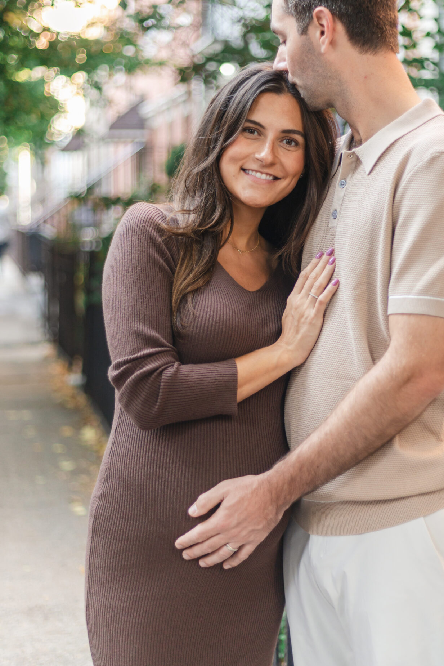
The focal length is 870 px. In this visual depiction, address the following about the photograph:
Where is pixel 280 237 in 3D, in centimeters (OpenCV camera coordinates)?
(15, -25, 223)

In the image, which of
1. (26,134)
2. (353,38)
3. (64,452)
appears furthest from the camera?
(26,134)

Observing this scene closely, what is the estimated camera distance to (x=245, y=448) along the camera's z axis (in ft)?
6.64

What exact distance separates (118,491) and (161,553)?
0.56 ft

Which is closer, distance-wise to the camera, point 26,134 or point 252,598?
point 252,598

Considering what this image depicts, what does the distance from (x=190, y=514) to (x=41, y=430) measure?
20.1 ft

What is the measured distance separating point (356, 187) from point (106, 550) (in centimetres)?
101

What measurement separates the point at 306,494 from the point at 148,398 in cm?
41

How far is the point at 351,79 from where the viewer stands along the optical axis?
187cm

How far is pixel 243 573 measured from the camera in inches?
81.9

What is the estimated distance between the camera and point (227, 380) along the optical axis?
1925mm

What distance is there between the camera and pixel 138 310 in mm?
1910

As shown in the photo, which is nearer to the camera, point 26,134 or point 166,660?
point 166,660

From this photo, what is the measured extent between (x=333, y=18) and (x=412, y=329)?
69 centimetres

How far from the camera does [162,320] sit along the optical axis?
1.93 meters

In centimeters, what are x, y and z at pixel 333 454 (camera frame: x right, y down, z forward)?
(23, 25, 178)

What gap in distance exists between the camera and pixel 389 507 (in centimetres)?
182

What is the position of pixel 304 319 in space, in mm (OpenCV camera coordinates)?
(185, -30, 1947)

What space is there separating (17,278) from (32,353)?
13124mm

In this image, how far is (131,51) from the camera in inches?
307

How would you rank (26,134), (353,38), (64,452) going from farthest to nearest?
(26,134) → (64,452) → (353,38)

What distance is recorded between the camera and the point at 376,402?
1.71 metres
